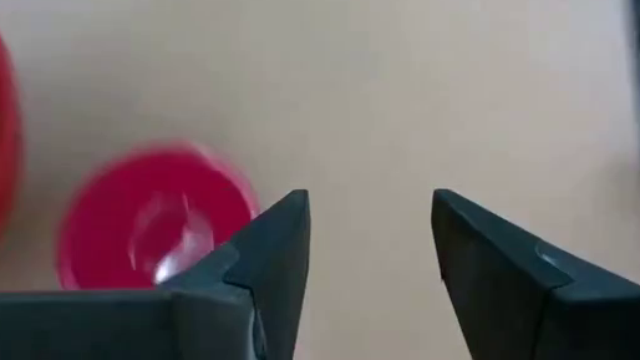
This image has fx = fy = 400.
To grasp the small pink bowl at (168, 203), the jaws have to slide left.
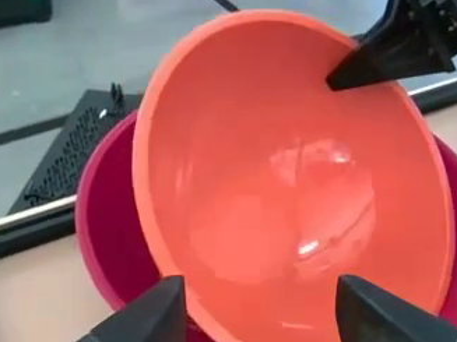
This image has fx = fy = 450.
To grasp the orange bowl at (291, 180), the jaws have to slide right.
